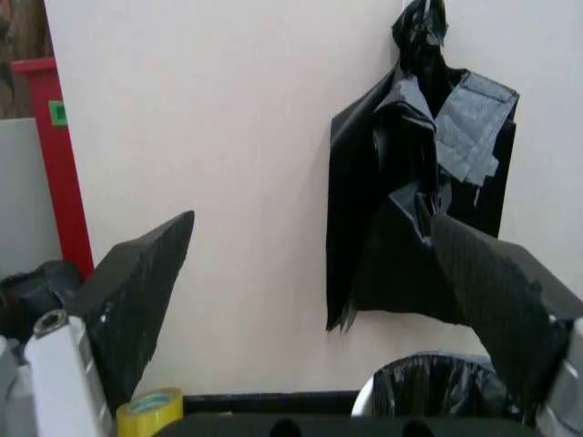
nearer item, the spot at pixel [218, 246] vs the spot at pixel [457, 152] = spot at pixel [457, 152]
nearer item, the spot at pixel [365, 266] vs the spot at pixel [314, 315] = spot at pixel [365, 266]
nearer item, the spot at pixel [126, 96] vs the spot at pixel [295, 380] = spot at pixel [126, 96]
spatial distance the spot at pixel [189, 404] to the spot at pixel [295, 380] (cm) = 22
